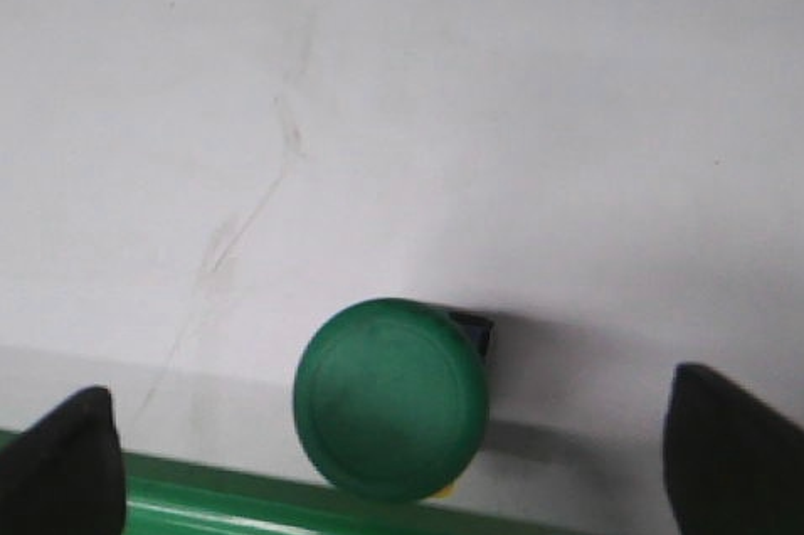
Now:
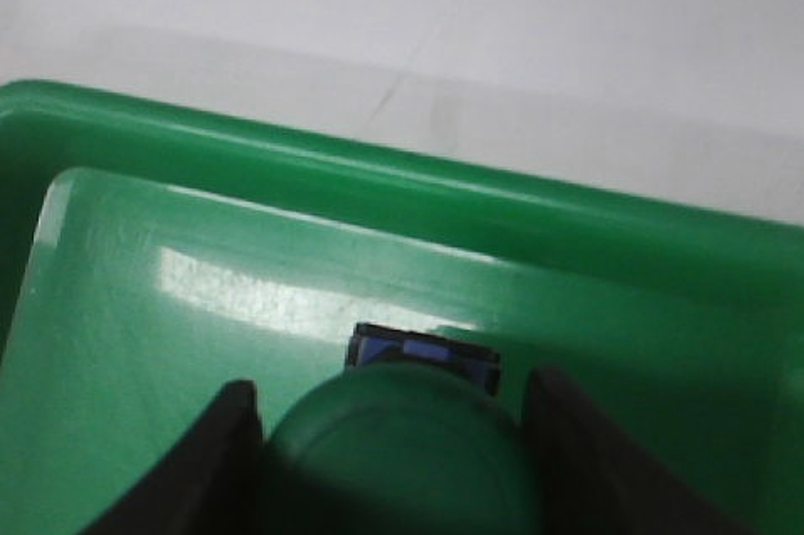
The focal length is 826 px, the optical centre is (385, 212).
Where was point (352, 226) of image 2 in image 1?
hidden
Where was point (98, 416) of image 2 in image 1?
out of view
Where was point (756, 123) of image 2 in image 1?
hidden
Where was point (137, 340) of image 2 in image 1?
out of view
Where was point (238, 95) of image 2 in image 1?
[9, 399]
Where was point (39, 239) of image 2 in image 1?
out of view
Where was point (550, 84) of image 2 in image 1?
hidden
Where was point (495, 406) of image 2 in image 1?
on the gripper
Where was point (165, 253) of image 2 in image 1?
out of view
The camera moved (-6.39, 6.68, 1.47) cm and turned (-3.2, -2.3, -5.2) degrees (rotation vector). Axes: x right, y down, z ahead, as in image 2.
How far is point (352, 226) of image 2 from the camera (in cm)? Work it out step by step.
In image 1: hidden, so can't triangulate
Estimated depth ≈ 23.1 cm
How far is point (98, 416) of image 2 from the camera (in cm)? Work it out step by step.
In image 1: out of view, so can't triangulate
Estimated depth ≈ 24.0 cm
